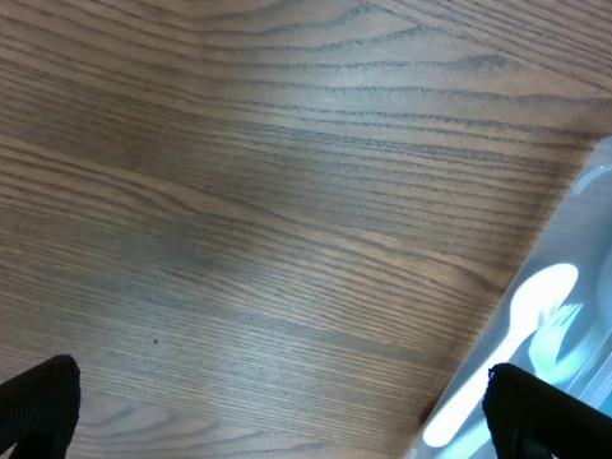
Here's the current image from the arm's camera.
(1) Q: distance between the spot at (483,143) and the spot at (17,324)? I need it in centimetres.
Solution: Somewhere around 30.9 cm.
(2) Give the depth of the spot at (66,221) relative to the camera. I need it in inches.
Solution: 9.3 in, roughly.
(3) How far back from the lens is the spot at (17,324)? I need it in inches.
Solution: 9.9 in or so.
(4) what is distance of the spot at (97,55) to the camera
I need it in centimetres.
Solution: It's about 21.1 cm away.
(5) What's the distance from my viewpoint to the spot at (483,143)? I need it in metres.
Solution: Depth: 0.251 m.
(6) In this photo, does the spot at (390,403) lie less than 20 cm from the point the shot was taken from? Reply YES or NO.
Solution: NO.
